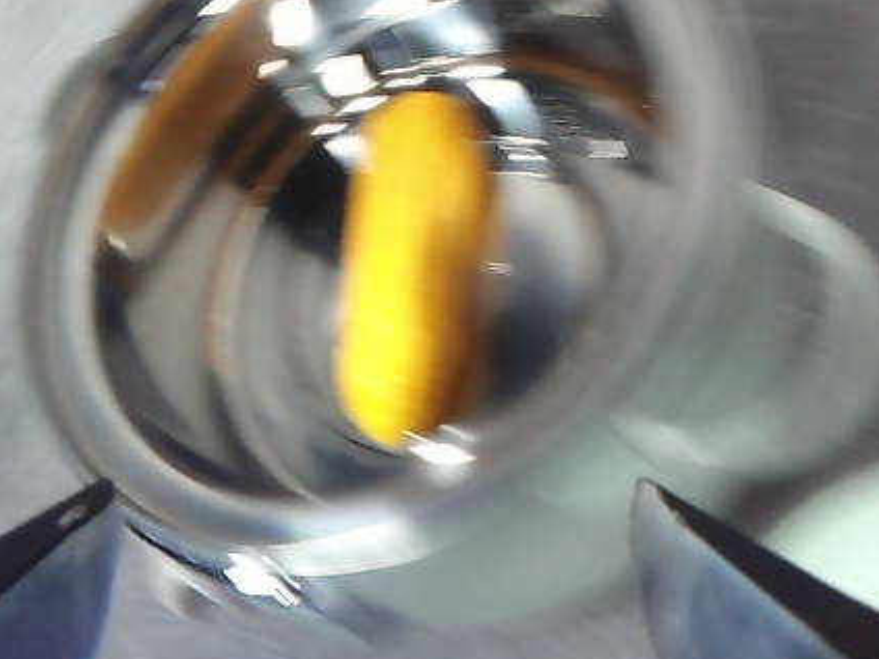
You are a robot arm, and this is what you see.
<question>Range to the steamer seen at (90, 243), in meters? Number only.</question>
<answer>0.324</answer>
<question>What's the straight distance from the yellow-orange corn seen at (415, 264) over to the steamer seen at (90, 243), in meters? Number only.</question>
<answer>0.113</answer>
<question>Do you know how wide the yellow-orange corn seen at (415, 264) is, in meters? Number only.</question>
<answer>0.050</answer>
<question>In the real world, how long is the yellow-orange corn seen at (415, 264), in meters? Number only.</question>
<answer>0.129</answer>
